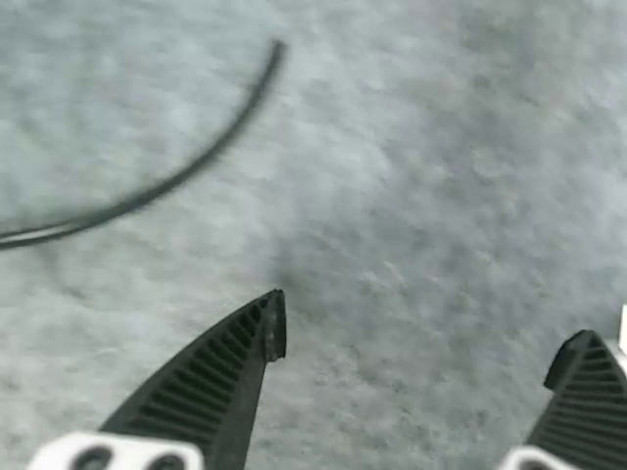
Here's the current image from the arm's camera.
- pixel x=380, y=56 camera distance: 125 mm
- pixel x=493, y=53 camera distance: 128 mm
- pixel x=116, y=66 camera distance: 116 mm
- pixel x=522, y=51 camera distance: 130 mm
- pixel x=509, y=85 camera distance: 130 mm
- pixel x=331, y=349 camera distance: 132 mm
